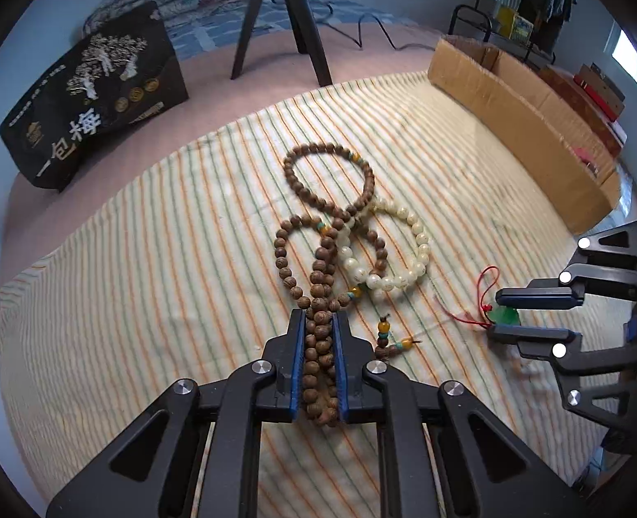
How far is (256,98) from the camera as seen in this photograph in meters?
0.22

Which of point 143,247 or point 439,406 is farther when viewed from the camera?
point 143,247

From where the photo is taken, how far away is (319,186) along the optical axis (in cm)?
16.6

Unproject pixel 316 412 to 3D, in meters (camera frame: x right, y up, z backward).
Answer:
(-0.001, -0.073, -0.105)

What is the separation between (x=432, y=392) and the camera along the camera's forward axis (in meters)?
0.07

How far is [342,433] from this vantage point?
10.8cm

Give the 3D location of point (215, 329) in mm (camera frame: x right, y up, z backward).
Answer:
(-57, -39, -129)

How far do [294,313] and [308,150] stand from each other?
123mm

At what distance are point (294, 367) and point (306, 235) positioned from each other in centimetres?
8.7

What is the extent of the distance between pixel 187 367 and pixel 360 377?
10.0cm

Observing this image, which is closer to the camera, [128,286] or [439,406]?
[439,406]

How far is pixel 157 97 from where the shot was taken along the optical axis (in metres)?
0.20

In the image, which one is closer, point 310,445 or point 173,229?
point 310,445

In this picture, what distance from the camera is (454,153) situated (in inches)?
7.16

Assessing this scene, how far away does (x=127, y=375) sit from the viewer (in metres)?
0.11

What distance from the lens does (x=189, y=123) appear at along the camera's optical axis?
207mm

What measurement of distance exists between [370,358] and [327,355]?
3.3 centimetres

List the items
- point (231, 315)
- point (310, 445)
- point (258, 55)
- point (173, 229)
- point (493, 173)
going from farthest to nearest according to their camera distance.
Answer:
point (258, 55) > point (493, 173) > point (173, 229) > point (231, 315) > point (310, 445)

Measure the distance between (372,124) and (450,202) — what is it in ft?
0.31

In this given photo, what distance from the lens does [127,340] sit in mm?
123

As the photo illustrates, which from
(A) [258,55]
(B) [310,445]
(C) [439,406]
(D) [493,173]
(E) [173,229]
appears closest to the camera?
(C) [439,406]

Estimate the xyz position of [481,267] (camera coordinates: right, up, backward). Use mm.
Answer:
(108, -6, -144)

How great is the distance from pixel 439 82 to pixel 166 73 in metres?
0.31
